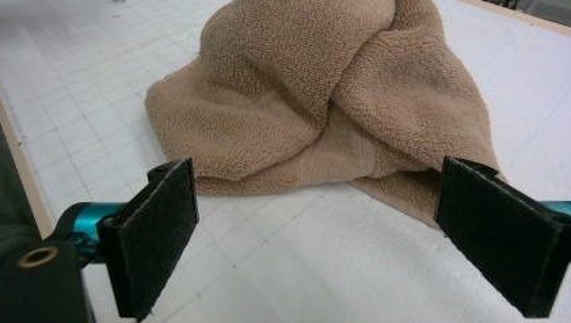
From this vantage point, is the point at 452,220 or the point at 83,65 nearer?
the point at 452,220

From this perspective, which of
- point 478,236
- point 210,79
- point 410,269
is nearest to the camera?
point 478,236

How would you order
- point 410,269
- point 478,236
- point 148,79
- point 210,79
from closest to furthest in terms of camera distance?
point 478,236, point 410,269, point 210,79, point 148,79

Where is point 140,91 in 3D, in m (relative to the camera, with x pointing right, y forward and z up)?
(-0.141, 0.284, 0.068)

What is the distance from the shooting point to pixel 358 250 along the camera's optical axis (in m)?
0.184

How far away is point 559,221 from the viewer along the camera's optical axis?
6.1cm

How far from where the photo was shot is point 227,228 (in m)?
0.195

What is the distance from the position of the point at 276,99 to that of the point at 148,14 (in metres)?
0.300

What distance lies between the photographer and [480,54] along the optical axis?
32.0 cm

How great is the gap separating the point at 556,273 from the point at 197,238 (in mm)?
174

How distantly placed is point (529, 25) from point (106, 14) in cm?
54.7

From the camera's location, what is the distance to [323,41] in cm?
17.9

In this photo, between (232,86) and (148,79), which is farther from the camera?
(148,79)

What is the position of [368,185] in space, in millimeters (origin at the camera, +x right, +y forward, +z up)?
(59, 210, -17)

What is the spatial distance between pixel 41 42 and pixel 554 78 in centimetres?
56.8

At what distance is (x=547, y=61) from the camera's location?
310mm

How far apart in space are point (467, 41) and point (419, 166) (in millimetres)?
241

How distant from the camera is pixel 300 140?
20.7cm

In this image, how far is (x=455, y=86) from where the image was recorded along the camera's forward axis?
0.181 meters

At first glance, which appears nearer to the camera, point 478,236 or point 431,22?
point 478,236

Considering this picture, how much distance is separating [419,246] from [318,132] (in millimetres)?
99

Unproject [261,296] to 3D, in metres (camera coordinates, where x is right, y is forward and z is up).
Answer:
(-0.014, 0.167, -0.077)

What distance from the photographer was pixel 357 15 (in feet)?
0.567
